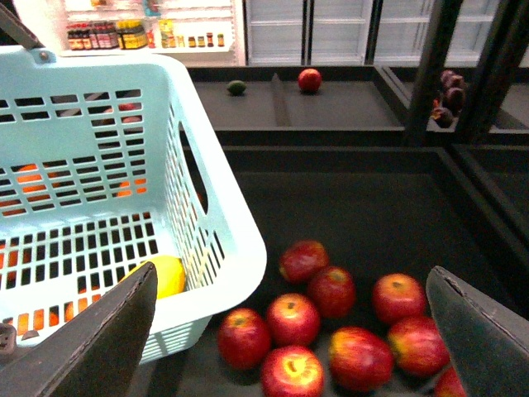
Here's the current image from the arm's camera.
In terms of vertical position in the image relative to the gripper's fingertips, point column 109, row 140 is further up.
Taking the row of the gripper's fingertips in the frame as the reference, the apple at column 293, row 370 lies below it.
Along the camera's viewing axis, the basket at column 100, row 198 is 41.2 cm out.
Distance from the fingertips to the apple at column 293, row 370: 32.5 cm.
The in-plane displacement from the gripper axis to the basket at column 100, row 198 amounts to 21.6 cm left and 13.2 cm down.
